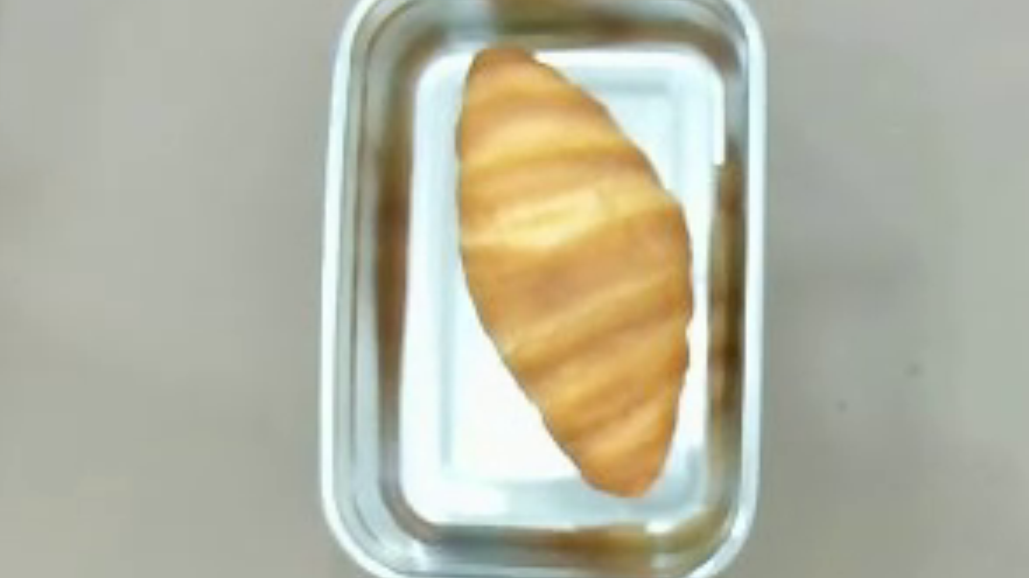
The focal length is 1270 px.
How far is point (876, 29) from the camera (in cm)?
41.7
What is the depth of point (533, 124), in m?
0.38
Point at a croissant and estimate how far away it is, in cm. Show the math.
Position in the image: (572, 232)
Edges: (569, 83), (583, 475)
Apparent size = sqrt((583 - 569)^2 + (475 - 83)^2) = 392 px
True size: about 12.2 cm
Distance = focal length * true size / apparent size = 1270 * 12.2 / 392 = 39.5 cm
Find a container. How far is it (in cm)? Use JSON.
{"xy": [449, 488], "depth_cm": 41.6}
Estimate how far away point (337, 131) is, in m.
0.36
